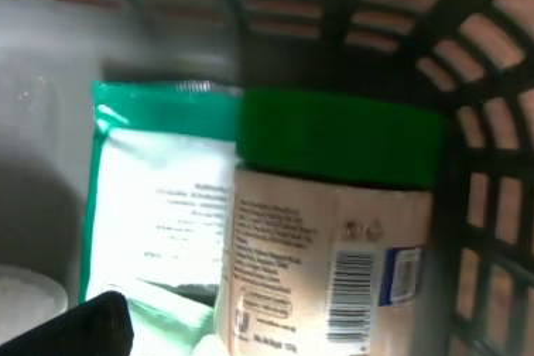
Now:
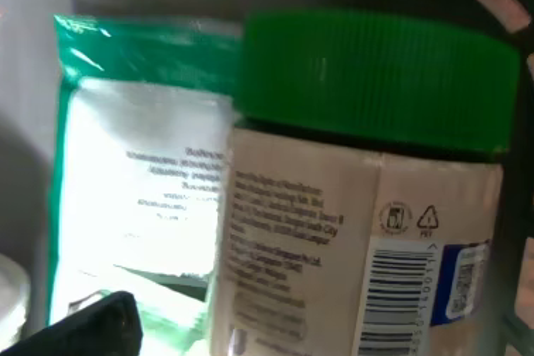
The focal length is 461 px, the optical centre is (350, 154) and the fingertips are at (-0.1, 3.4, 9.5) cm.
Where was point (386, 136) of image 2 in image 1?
[346, 174]
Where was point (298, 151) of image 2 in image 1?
[284, 185]
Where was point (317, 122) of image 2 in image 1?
[297, 165]
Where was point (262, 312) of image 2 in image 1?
[260, 299]
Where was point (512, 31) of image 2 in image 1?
[442, 91]
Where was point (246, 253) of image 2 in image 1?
[248, 257]
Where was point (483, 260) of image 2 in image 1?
[418, 259]
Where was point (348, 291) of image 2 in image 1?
[320, 280]
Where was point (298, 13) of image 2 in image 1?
[282, 91]
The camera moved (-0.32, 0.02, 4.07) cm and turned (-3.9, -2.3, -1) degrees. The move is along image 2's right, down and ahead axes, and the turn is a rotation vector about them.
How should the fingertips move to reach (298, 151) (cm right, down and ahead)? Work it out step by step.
Match in image 1: (284, 185)
Lens distortion: small
Without the rotation = (284, 185) rotated by (3.9, 2.3, 1) degrees = (303, 153)
Disparity in x = 303 - 298 = 5 px, too small to triangulate
Depth ≈ 8.3 cm
Right of the camera = (x - centre x) * depth / focal length = (298 - 350) * 8.3 / 461 = -0.9 cm
Down from the camera = (y - centre y) * depth / focal length = (151 - 154) * 8.3 / 461 = -0.1 cm
Offset = (right, down, depth) - fingertips = (-0.9, -0.1, 8.3) - (-0.1, 3.4, 9.5) = (-0.8, -3.5, -1.2) cm
Between the fingers? no
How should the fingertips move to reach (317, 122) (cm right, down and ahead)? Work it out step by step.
Match in image 1: (297, 165)
Lens distortion: small
Without the rotation = (297, 165) rotated by (3.9, 2.3, 1) degrees = (316, 133)
Disparity in y = 133 - 122 = 11 px
Pixels from centre = 133 - 154 = -21 px
Depth = (focal length * move down - pixels from centre * move ahead) / disparity = (461 * 0.02 - (-21) * 4.07) / 11 = (9.22 - (-85.47)) / 11 = 94.69 / 11 = 8.6 cm
Right of the camera = (x - centre x) * depth / focal length = (317 - 350) * 8.6 / 461 = -0.6 cm
Down from the camera = (y - centre y) * depth / focal length = (122 - 154) * 8.6 / 461 = -0.6 cm
Offset = (right, down, depth) - fingertips = (-0.6, -0.6, 8.6) - (-0.1, 3.4, 9.5) = (-0.5, -4.0, -0.9) cm
Between the fingers? no
